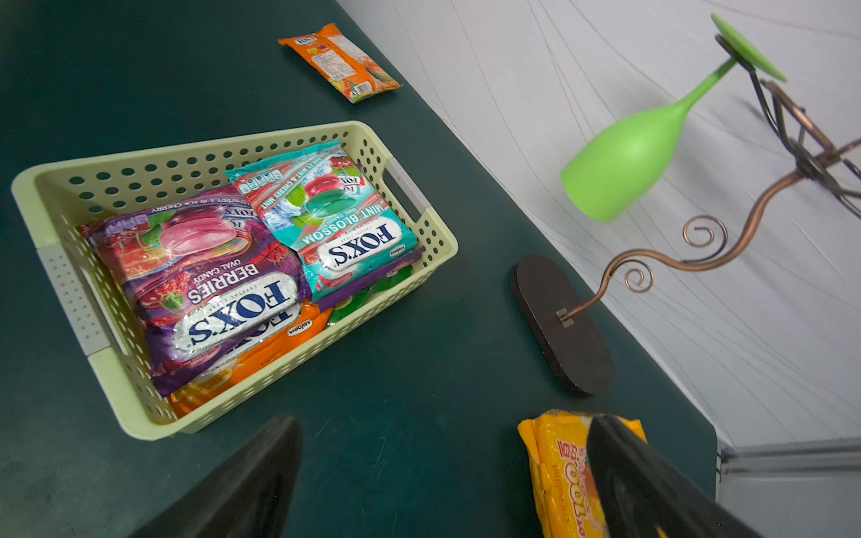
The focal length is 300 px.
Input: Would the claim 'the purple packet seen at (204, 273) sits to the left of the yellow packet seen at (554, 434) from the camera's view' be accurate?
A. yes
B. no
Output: A
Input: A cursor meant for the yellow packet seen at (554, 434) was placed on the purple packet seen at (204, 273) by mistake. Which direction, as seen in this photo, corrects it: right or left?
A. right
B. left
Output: A
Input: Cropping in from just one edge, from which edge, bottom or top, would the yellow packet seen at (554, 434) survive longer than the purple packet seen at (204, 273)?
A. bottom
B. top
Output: B
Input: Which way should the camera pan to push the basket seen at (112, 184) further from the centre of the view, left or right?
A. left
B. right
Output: B
